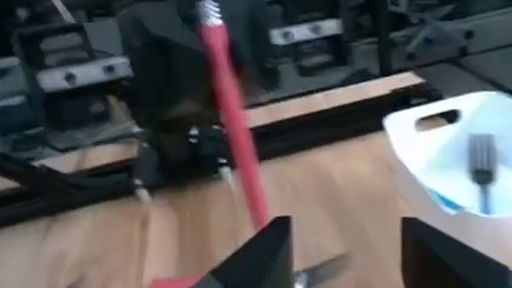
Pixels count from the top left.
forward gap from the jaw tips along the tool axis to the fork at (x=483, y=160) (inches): 13.8
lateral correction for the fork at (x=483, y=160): right
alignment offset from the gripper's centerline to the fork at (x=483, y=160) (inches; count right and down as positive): 7.0, 4.6
